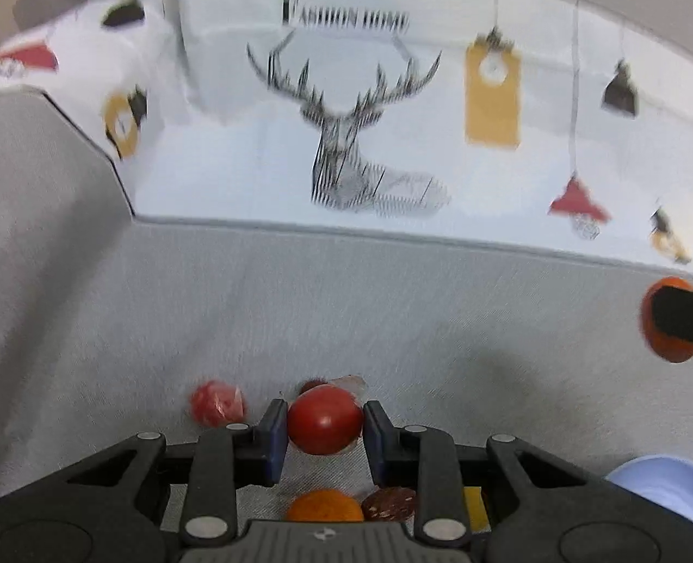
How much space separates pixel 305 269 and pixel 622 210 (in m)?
0.360

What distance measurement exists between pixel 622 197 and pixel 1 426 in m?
0.585

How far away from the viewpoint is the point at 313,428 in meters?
0.134

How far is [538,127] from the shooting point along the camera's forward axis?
1.234 feet

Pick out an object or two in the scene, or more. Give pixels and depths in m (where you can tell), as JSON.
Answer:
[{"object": "orange fruit", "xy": [323, 507], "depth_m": 0.166}, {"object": "grey cloth", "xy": [122, 329], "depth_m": 0.243}, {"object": "smooth red fruit", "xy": [325, 420], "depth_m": 0.135}, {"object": "dark brown fruit", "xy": [390, 504], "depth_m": 0.180}, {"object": "red speckled fruit", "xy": [217, 404], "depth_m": 0.195}, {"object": "pale blue bowl", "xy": [676, 498]}]

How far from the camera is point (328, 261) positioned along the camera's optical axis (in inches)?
11.99

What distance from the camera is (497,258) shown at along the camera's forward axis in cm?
32.6

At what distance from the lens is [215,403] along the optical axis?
0.637 feet

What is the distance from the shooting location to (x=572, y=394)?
0.244 metres

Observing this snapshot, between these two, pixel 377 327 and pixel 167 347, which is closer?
pixel 167 347

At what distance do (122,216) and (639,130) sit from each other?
55.2cm

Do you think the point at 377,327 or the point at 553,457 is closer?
the point at 553,457

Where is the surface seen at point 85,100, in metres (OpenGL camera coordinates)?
(-0.190, 0.139, -0.233)

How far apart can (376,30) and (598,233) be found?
304 mm

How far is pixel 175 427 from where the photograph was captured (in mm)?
207

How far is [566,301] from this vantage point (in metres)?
0.301

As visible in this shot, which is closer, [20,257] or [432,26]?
[20,257]

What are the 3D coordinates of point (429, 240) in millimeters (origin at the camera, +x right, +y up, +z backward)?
(69, 35, -332)
